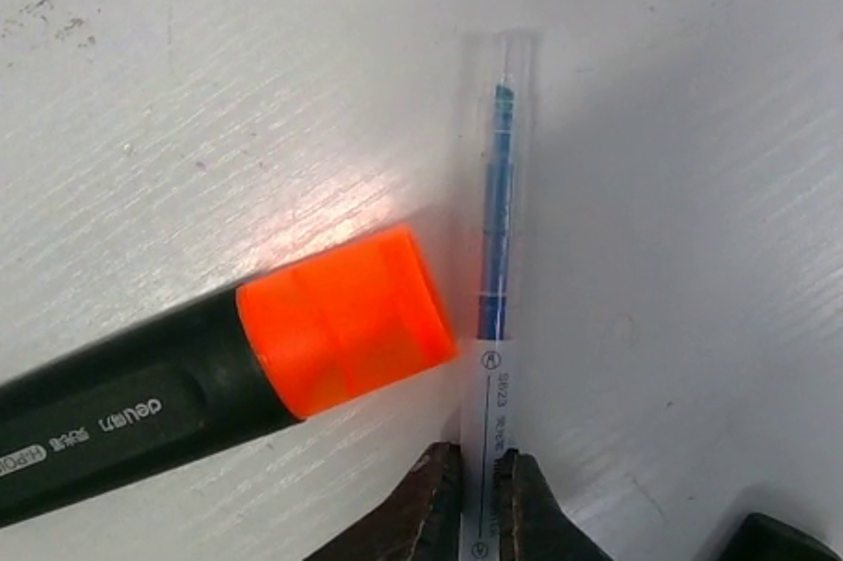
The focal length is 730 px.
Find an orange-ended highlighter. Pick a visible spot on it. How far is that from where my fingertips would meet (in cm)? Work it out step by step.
Where the fingertips would meet: at (480, 467), depth: about 14.9 cm
Orange-ended highlighter: at (290, 342), depth: about 12.6 cm
Forward = object depth - fingertip depth = 12.6 - 14.9 = -2.3 cm
Right of the fingertips: about -3.2 cm
Down from the fingertips: about -2.4 cm
Total distance = sqrt(forward^2 + right^2 + down^2) = sqrt((-2.3)^2 + (-3.2)^2 + (-2.4)^2) = 4.6 cm
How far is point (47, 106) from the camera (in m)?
0.128
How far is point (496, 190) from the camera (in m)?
0.137
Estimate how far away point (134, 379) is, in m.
0.127
